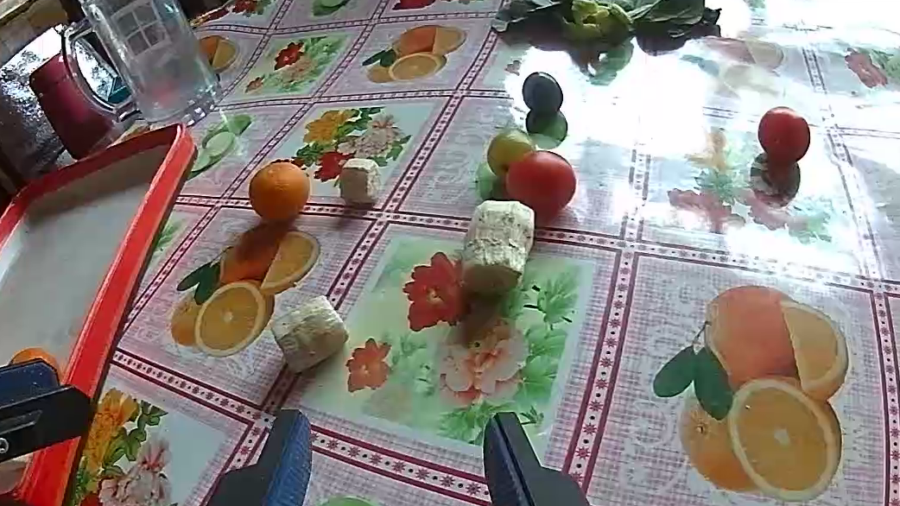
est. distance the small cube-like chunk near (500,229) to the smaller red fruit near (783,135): 16.6 cm.
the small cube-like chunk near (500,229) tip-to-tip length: 4.0 cm.
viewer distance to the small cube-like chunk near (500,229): 21.3 cm.
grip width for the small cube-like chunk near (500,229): 2.6 cm.
